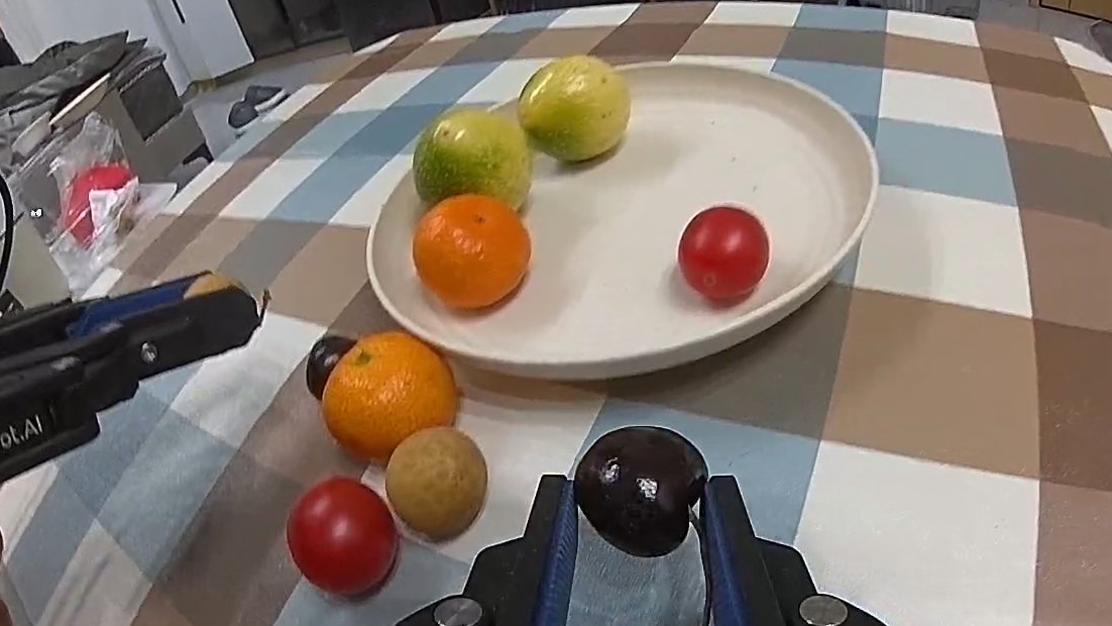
Moving straight at a fixed speed, which of the dark cherry at column 637, row 483 or the red tomato at column 727, row 241 would take the camera more seconds to touch?
the red tomato
If an ultrasonic sensor beside the lens pinged both, which echo would return first: the red tomato at column 727, row 241 or the dark cherry at column 637, row 483?
the dark cherry
